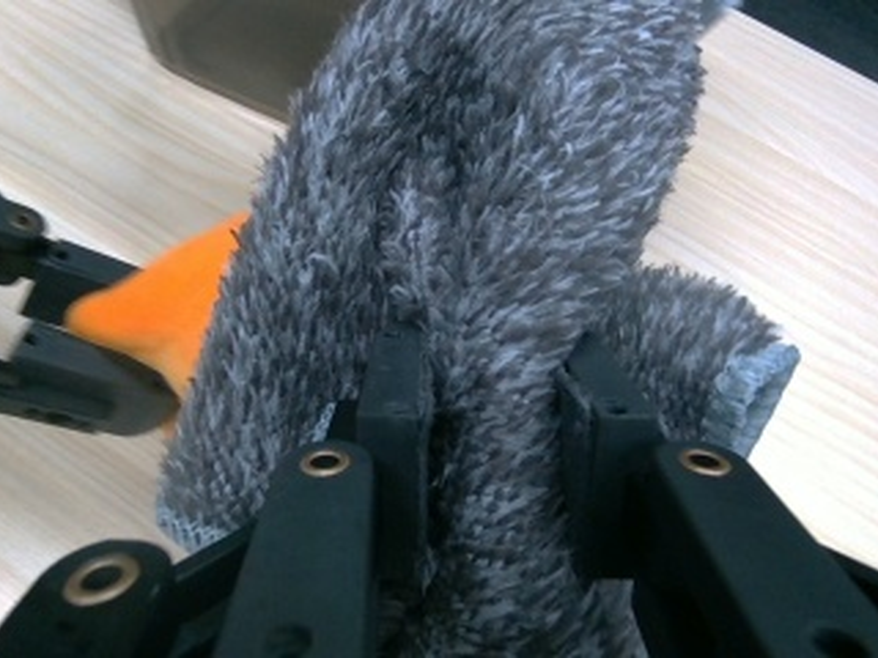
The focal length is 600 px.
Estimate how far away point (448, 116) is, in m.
0.093
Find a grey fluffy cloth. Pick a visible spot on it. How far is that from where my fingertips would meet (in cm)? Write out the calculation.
Where the fingertips would meet: pixel (476, 374), depth ~ 11.2 cm
Grey fluffy cloth: pixel (495, 165), depth ~ 8.8 cm
Ahead = object depth - fingertip depth = 8.8 - 11.2 = -2.4 cm
Right of the fingertips ~ 0.1 cm
Down from the fingertips ~ -3.3 cm
Distance = sqrt(ahead**2 + right**2 + down**2) = sqrt((-2.4)**2 + 0.1**2 + (-3.3)**2) = 4.1 cm
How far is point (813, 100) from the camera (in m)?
0.367
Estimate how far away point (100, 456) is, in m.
0.199
